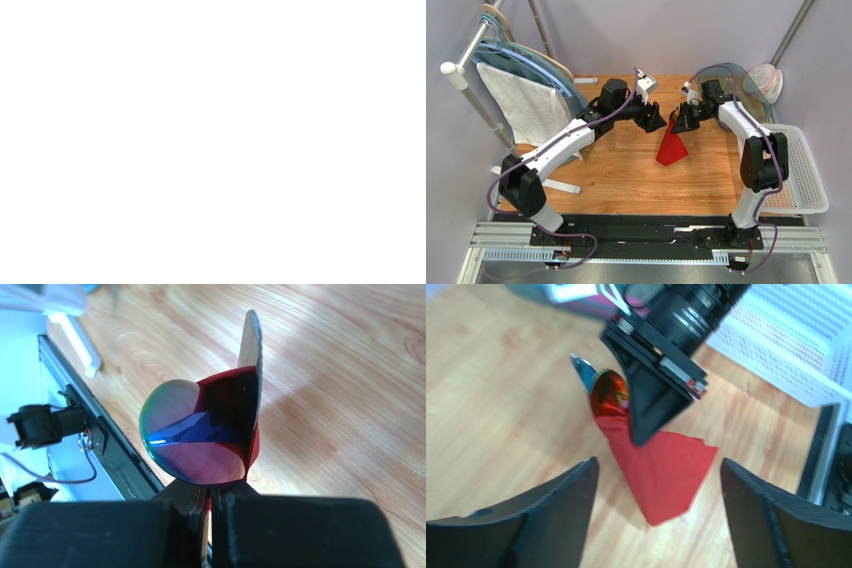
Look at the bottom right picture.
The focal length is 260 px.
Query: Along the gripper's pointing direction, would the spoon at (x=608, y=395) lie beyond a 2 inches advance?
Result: yep
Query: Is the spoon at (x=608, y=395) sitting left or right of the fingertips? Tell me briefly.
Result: Left, that's it.
